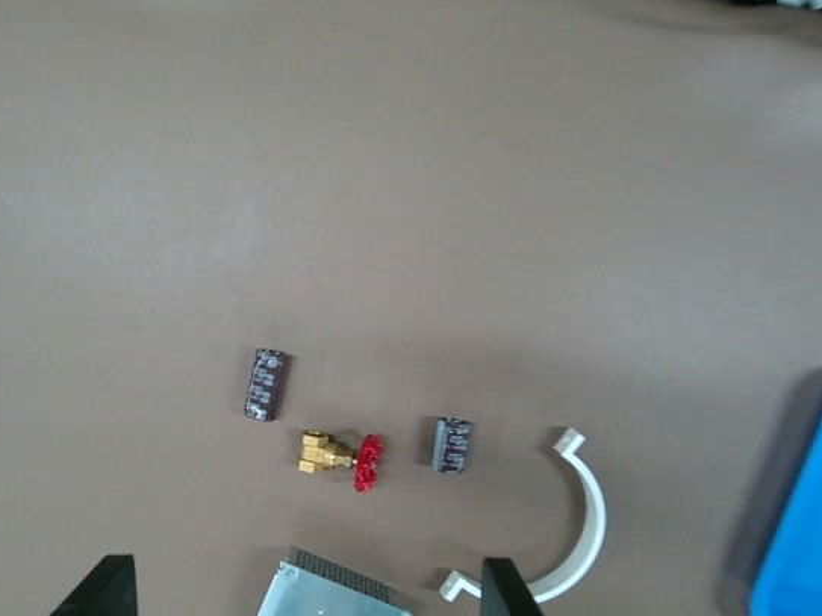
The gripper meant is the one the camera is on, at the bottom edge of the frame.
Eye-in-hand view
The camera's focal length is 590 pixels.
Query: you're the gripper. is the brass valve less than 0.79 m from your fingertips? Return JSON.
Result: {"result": true}
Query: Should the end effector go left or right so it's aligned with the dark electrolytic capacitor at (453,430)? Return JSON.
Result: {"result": "right"}
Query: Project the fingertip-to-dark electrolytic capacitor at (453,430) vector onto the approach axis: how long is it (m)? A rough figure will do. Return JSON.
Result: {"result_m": 0.36}
